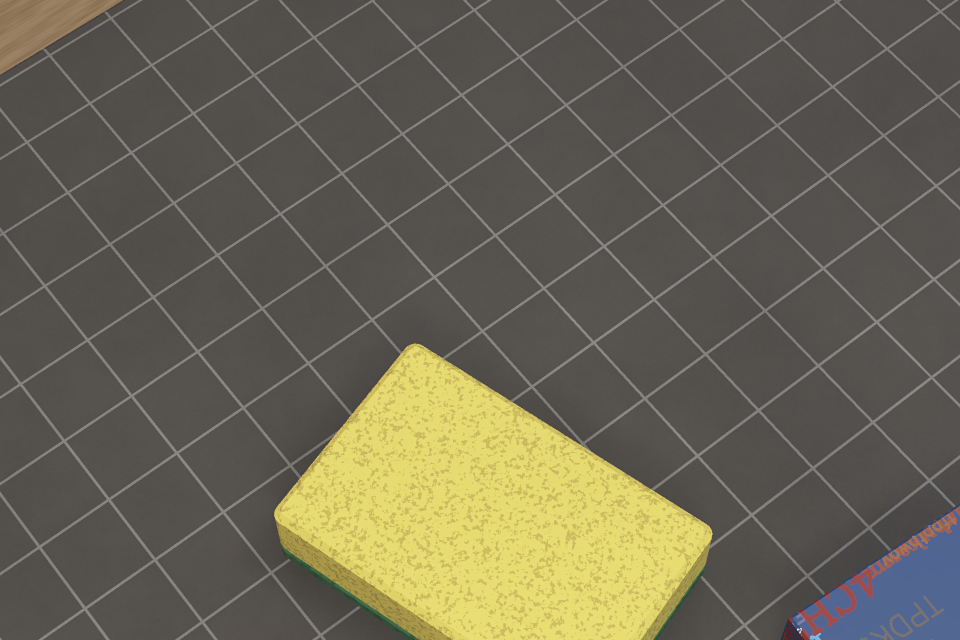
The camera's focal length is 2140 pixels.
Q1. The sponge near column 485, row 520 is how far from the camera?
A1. 59.1cm

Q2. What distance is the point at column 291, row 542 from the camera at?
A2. 60.1cm

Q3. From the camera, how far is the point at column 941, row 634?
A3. 57.7cm

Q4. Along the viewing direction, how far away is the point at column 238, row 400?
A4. 64.2cm

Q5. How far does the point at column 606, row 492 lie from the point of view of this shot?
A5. 59.5cm

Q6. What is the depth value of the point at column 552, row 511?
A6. 59.2cm

